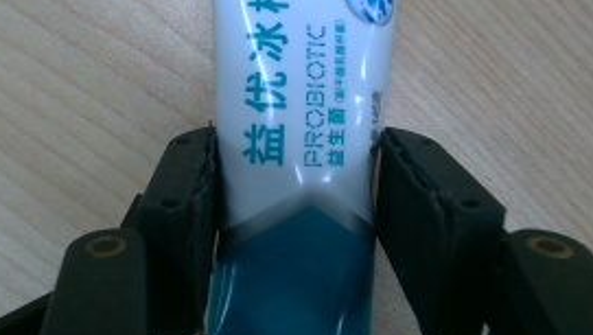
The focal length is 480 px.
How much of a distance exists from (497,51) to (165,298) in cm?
9.3

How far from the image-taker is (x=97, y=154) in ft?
0.351

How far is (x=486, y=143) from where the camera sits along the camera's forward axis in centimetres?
11.7

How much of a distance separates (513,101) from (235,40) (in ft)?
0.234

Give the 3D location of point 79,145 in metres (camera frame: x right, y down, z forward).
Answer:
(-0.050, -0.005, 0.106)

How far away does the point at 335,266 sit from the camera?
8.5cm

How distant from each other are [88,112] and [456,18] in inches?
3.50

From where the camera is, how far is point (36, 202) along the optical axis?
0.106 m

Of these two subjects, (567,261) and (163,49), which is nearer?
(567,261)

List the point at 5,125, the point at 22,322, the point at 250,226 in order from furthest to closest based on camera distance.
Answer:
the point at 5,125 > the point at 250,226 > the point at 22,322

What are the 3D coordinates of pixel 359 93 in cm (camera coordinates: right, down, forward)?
(1.1, -1.3, 8.5)

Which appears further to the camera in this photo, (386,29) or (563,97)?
(563,97)

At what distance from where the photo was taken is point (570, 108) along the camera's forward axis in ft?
0.388

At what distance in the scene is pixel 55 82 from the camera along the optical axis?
0.104 m

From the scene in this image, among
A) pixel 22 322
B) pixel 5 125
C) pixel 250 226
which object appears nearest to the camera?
pixel 22 322

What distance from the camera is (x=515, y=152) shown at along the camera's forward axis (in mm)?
118

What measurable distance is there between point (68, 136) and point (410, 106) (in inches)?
3.15

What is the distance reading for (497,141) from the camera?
117 millimetres

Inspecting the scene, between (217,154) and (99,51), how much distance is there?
0.141 feet

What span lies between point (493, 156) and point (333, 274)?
0.184ft

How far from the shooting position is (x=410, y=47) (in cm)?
11.3

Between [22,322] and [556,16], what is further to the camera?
[556,16]

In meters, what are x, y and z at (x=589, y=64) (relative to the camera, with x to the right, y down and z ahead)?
(0.070, -0.025, 0.118)
